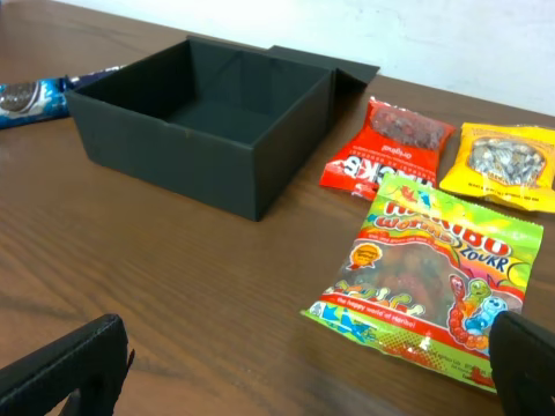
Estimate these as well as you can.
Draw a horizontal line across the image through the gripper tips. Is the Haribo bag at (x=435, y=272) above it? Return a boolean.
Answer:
True
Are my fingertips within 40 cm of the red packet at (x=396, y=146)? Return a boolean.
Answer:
True
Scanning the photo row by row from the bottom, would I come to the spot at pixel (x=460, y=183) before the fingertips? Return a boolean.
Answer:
False
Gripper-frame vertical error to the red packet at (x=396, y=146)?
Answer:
Down: 3.3 cm
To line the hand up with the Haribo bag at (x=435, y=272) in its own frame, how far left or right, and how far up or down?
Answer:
Right: 9.8 cm, down: 8.9 cm
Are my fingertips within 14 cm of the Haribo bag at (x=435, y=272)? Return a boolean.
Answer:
False
